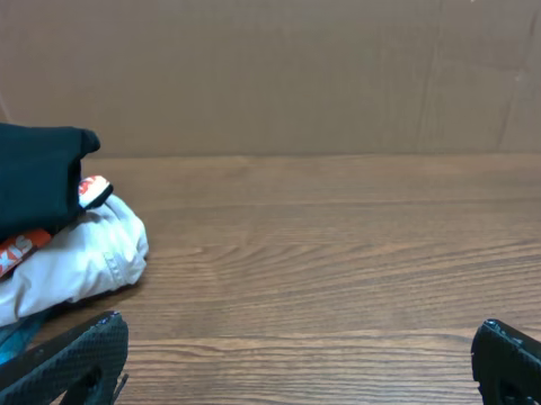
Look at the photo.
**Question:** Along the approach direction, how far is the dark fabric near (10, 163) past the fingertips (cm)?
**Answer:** 16 cm.

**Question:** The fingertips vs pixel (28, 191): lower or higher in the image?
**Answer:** Lower.

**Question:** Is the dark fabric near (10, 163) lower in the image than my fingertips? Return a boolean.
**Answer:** False.

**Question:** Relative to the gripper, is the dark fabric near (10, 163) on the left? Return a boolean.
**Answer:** True

